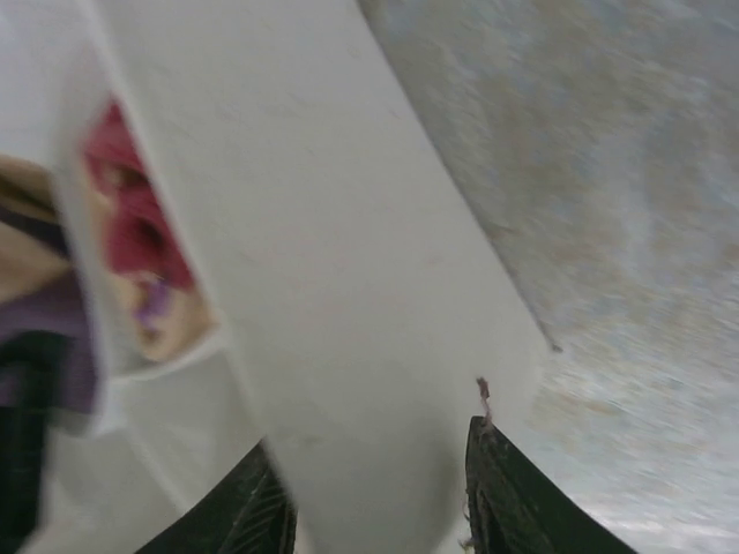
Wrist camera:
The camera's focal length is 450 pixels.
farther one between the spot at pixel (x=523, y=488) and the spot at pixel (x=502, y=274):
The spot at pixel (x=502, y=274)
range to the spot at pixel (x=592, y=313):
0.142 m
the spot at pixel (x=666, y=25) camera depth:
0.118 m
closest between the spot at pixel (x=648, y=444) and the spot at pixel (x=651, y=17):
The spot at pixel (x=651, y=17)
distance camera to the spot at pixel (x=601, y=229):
0.136 m
